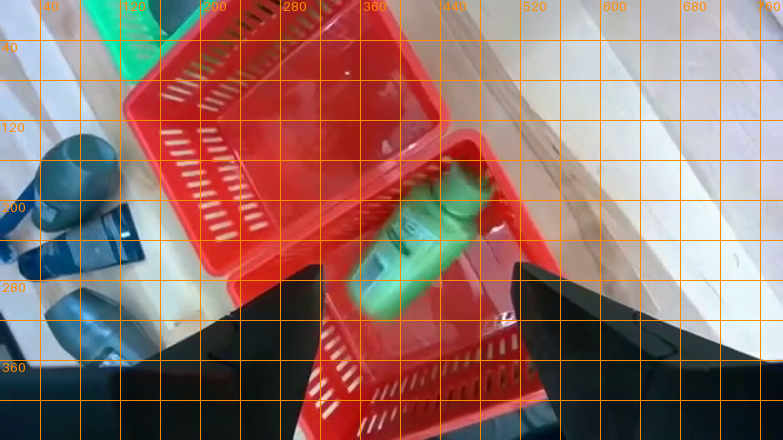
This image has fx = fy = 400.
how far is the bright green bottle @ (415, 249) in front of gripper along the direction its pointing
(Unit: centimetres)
7.7

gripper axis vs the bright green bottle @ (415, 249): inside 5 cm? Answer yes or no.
Yes.

